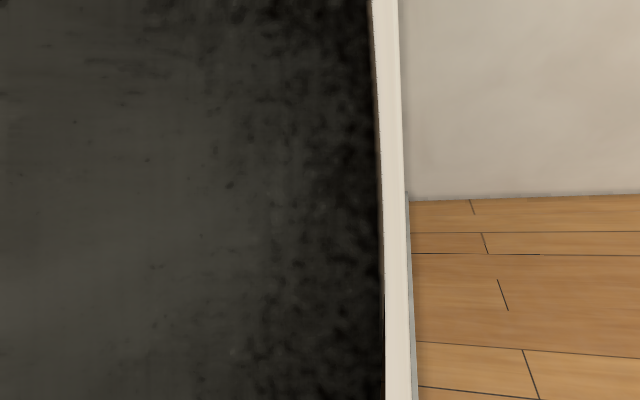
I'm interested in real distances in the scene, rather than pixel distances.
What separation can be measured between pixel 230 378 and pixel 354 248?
37.1cm

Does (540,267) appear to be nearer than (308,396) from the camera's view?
No

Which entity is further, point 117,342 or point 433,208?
point 433,208

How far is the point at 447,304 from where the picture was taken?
1.02 m

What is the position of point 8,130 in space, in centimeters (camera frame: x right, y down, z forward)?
(-6.7, -1.5, 6.7)

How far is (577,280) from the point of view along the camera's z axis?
1.01 meters

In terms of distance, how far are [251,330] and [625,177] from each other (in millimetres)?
1736

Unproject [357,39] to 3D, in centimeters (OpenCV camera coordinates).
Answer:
(7.5, -32.2, 63.1)

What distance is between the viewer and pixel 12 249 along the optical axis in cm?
6.7

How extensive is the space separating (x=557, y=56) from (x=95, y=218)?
1.49 meters

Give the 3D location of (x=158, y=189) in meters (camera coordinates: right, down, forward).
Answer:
(-0.055, -0.004, 0.108)

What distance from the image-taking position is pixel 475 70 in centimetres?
121.2

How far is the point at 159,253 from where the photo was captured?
0.11 m

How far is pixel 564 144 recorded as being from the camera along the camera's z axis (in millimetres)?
1286

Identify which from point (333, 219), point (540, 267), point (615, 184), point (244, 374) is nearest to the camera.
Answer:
point (244, 374)

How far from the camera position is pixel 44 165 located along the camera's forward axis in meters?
0.07

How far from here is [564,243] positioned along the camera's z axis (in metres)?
1.16

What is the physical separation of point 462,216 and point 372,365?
925 millimetres

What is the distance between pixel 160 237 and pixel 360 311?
19.19 inches

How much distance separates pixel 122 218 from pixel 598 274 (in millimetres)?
1355

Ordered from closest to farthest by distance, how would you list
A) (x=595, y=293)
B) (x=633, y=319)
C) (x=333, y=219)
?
(x=333, y=219) < (x=633, y=319) < (x=595, y=293)

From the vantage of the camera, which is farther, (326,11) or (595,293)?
(595,293)

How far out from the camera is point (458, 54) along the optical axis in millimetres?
1196
